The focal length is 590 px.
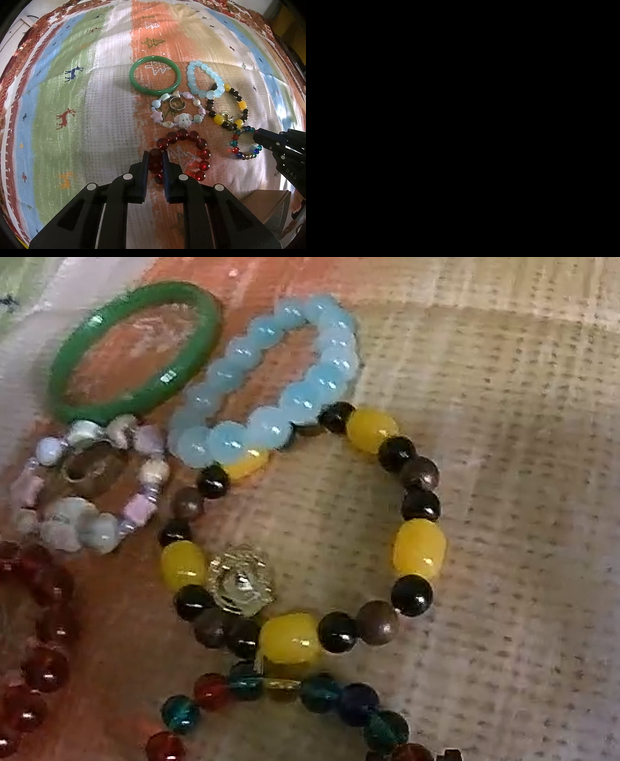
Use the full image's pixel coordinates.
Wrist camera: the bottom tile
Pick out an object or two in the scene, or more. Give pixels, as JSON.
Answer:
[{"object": "multicolour bead bracelet", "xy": [231, 691]}, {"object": "red bracelet", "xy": [23, 691]}]

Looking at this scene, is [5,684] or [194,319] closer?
[5,684]

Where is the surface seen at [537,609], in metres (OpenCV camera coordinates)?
(0.052, 0.022, 0.126)

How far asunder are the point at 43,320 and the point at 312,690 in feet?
0.762

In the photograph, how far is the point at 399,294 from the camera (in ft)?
0.632

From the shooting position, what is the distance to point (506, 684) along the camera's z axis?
11.9 cm

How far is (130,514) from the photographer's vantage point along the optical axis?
0.170 m

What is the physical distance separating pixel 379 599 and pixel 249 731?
0.044 m

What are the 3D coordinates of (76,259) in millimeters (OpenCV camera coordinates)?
(-129, -137, 283)

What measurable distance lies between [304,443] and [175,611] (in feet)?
0.194

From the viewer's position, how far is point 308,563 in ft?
0.493

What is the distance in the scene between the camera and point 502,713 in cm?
11.7

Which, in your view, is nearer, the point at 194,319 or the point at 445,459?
the point at 445,459

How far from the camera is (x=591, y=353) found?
0.517ft

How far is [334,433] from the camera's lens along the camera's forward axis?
169mm

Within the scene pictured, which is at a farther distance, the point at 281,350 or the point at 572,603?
the point at 281,350

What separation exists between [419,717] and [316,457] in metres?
0.078

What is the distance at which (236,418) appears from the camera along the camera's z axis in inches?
7.17
